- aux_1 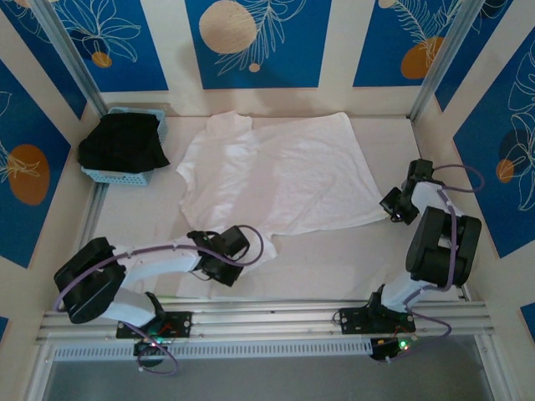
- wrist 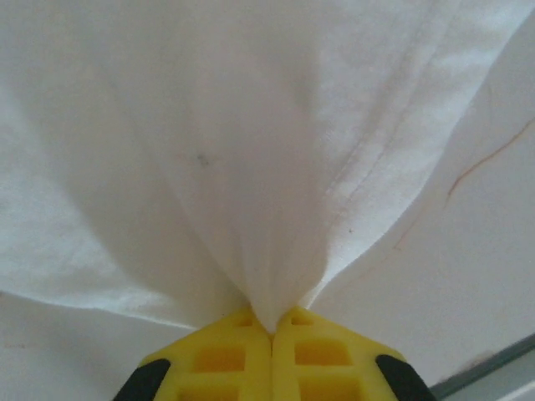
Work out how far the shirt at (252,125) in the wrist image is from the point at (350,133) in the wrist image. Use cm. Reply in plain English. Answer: approx 2.4 cm
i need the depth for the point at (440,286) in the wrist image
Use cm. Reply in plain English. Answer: Maybe 9.7 cm.
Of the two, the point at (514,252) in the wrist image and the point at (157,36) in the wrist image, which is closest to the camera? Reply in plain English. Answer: The point at (157,36) in the wrist image, it seems.
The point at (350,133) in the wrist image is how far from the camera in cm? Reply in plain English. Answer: Somewhere near 7.9 cm.
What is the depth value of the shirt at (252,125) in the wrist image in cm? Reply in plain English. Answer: Approximately 7.6 cm.
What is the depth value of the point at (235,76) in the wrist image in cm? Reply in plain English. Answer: 7.3 cm, roughly.
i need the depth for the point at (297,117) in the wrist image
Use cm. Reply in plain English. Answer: Roughly 7.6 cm from the viewpoint.
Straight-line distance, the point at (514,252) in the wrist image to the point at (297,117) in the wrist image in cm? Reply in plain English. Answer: About 7.7 cm, straight-line.
